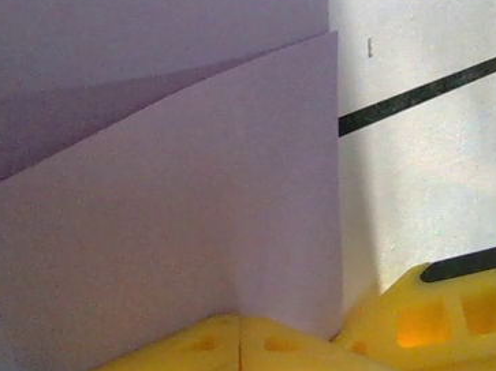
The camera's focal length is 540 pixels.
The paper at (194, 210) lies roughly 0.027 m from the fingertips.
